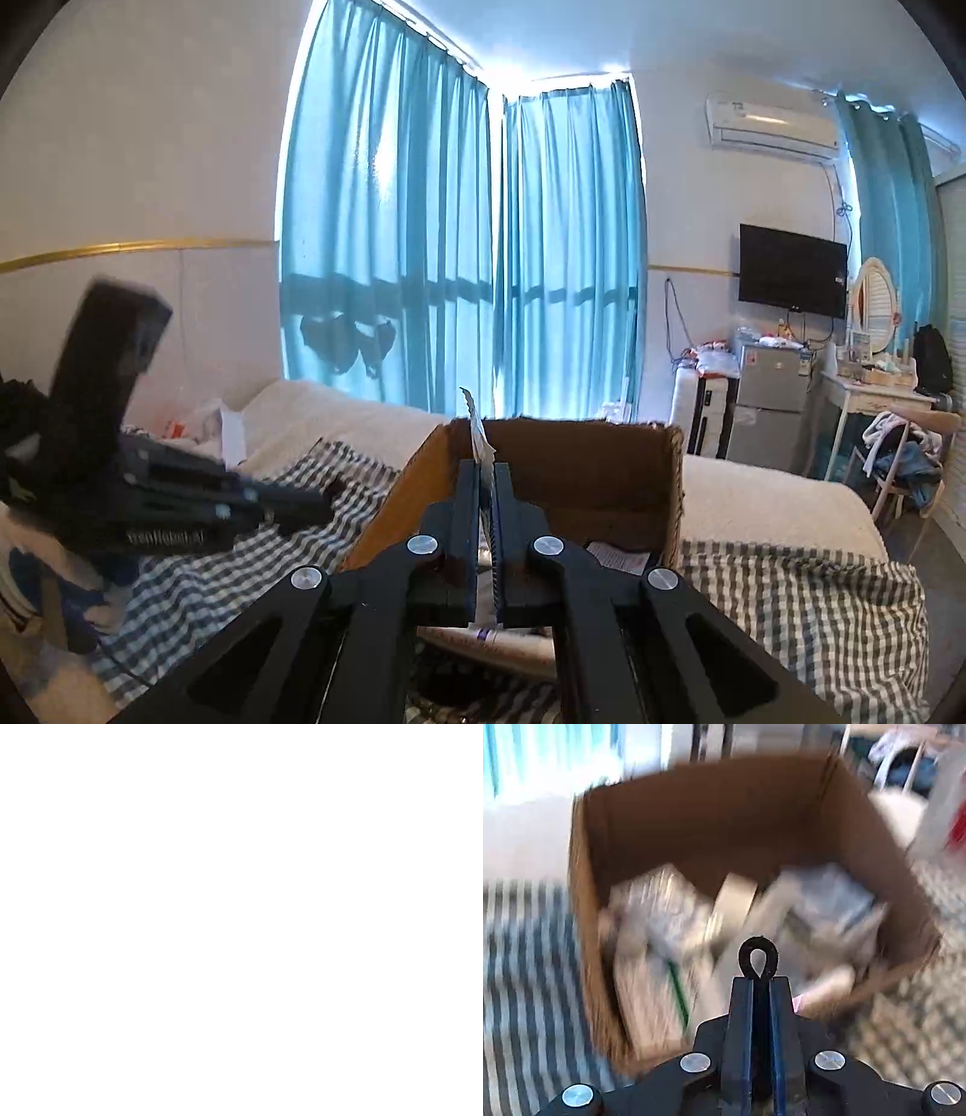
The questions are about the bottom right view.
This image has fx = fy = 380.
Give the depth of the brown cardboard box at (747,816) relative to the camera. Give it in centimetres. 38.5
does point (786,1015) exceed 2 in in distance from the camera Yes.
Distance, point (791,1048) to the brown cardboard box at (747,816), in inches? 13.1
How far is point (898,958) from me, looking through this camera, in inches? 12.2
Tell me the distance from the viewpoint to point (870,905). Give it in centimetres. 30.9
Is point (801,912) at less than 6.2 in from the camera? No.
